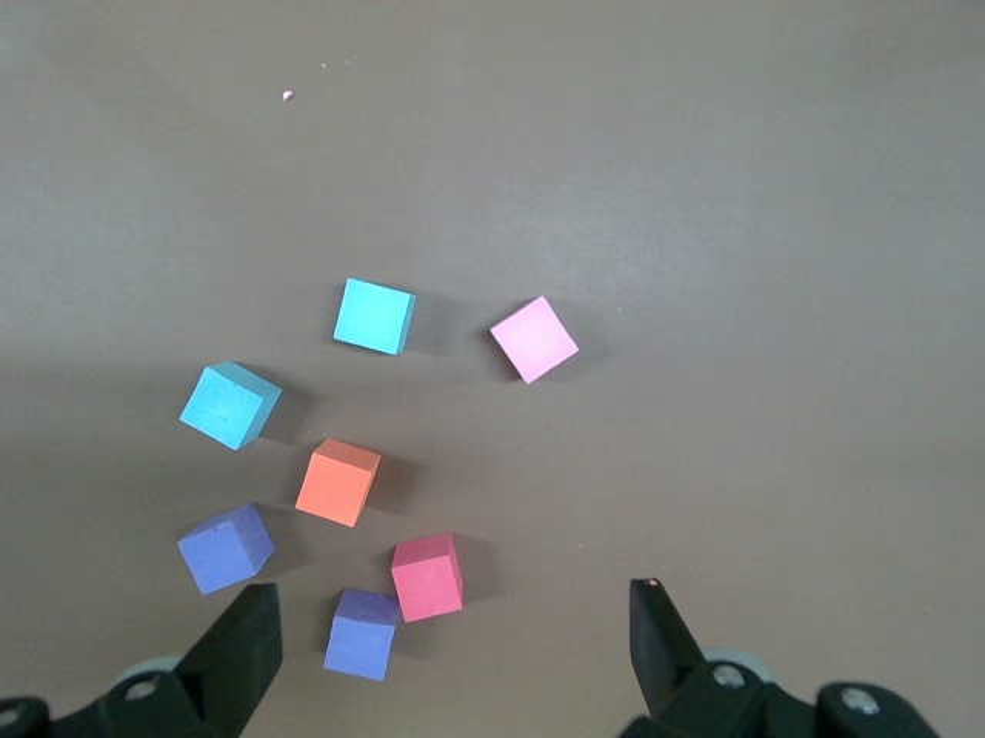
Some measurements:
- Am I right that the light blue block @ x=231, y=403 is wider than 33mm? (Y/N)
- Y
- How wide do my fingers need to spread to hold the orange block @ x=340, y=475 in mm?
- 62mm
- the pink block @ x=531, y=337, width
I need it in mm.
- 59mm
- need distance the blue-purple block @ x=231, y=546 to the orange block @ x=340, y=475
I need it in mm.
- 128mm
